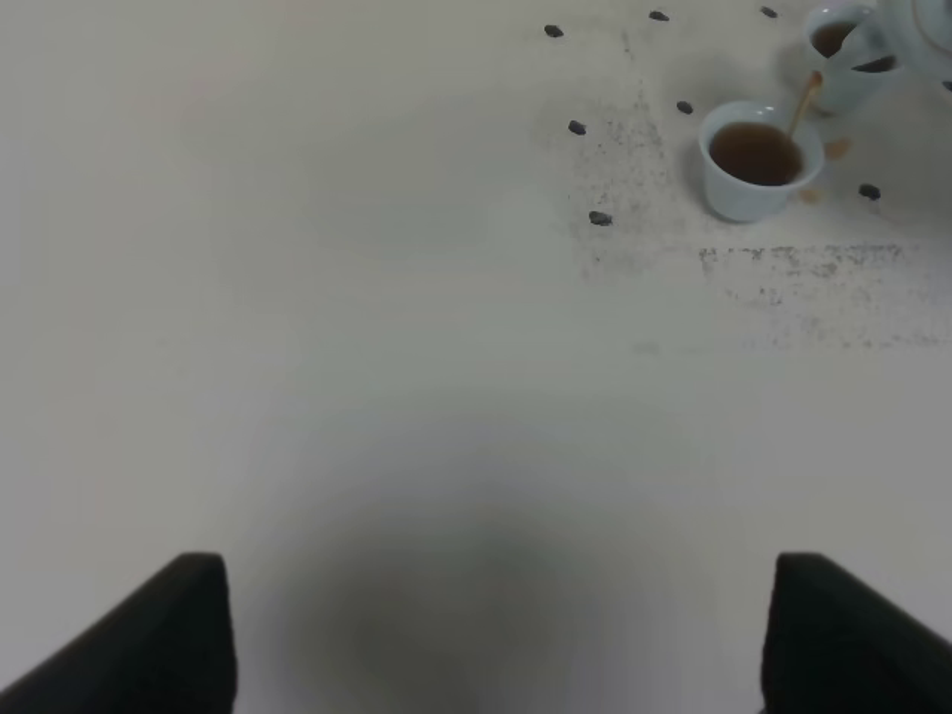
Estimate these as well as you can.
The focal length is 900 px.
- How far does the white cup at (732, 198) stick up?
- 38 mm
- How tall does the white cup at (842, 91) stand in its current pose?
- 32 mm
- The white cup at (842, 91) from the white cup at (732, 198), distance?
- 101 mm
